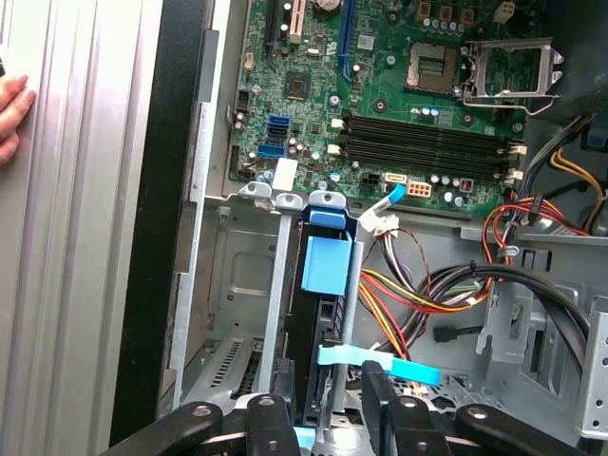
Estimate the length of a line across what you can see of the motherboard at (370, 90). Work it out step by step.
Actual size ≈ 24.0 cm
Endpoints: (240, 74), (524, 110)
Apparent size = sqrt((524 - 240)^2 + (110 - 74)^2) = 286 px
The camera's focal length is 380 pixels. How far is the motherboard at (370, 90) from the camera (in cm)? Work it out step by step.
Distance = focal length * actual size / apparent size = 380 * 24.0 / 286 = 31.9 cm
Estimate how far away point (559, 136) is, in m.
0.306
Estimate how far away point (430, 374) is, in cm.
17.5
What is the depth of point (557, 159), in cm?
29.0
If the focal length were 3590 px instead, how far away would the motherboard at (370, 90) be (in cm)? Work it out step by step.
Distance = focal length * actual size / apparent size = 3590 * 24.0 / 286 = 301.3 cm
